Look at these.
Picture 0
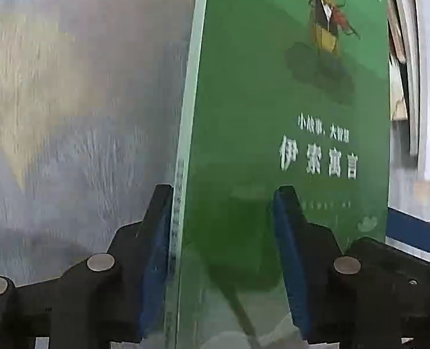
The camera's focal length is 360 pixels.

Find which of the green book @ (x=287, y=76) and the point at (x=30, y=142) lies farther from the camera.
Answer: Between the green book @ (x=287, y=76) and the point at (x=30, y=142), the one lying at greater depth is the green book @ (x=287, y=76).
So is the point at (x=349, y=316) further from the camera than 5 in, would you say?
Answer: nope
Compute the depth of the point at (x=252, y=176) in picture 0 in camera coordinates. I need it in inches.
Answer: The camera is separated from the point at (x=252, y=176) in picture 0 by 5.0 in.
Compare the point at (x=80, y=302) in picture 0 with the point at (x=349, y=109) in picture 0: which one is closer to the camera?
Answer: Checking the point at (x=80, y=302) in picture 0 against the point at (x=349, y=109) in picture 0, the one with less depth is the point at (x=80, y=302) in picture 0.
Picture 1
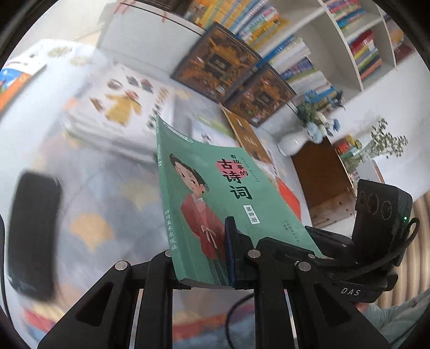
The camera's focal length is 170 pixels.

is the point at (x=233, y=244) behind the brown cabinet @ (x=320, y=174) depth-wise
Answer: nope
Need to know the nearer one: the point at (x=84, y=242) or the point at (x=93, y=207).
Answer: Of the point at (x=84, y=242) and the point at (x=93, y=207), the lower depth value goes to the point at (x=84, y=242).
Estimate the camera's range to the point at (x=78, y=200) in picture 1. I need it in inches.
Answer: The estimated depth of the point at (x=78, y=200) in picture 1 from the camera is 6.3 in.
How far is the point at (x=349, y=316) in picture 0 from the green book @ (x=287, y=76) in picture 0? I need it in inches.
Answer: distance from the point at (x=349, y=316) in picture 0 to the green book @ (x=287, y=76) in picture 0 is roughly 3.9 in
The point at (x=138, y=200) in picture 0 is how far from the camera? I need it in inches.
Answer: The point at (x=138, y=200) in picture 0 is at a depth of 4.9 in.
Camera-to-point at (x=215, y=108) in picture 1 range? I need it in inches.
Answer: The distance between the lens and the point at (x=215, y=108) in picture 1 is 19.9 in.
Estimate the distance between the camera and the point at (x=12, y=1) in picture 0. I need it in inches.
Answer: The camera is separated from the point at (x=12, y=1) in picture 0 by 3.6 in.
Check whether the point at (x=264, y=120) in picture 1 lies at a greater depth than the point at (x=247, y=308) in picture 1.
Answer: yep
